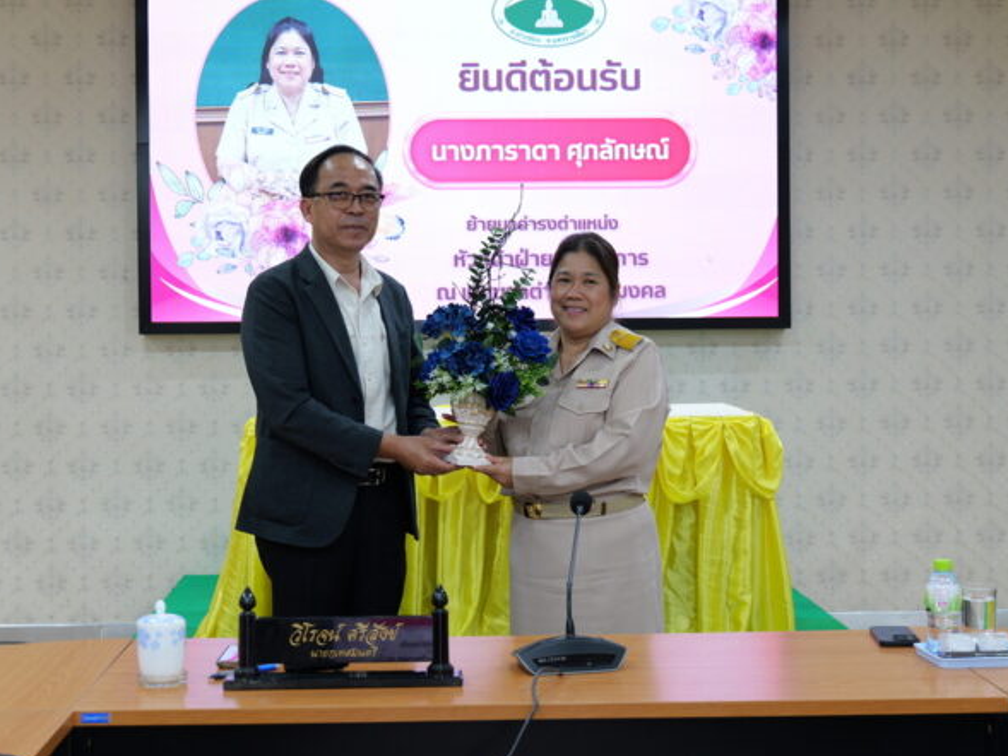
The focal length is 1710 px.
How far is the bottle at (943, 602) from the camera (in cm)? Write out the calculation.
Opposite edges: (939, 558), (939, 636)
True size ≈ 14.2 cm
Size in pixels = 636 − 558 = 78 px
Distance from the camera = focal length × true size / size in pixels = 1710 × 14.2 / 78 = 311.3 cm
